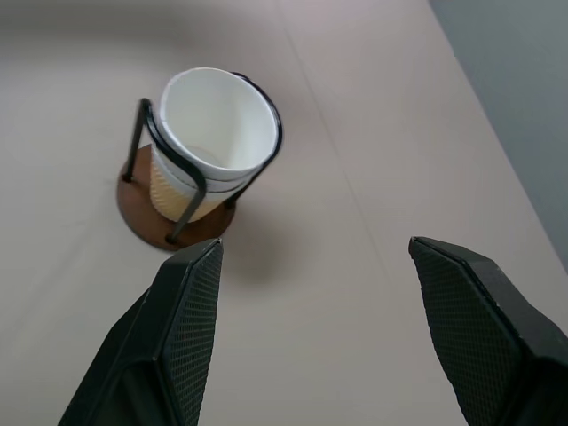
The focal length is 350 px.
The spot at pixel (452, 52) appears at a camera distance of 26 inches.
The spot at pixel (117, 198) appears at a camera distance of 11 inches.
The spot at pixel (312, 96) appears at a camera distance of 17 inches.
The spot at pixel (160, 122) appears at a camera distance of 8 inches.
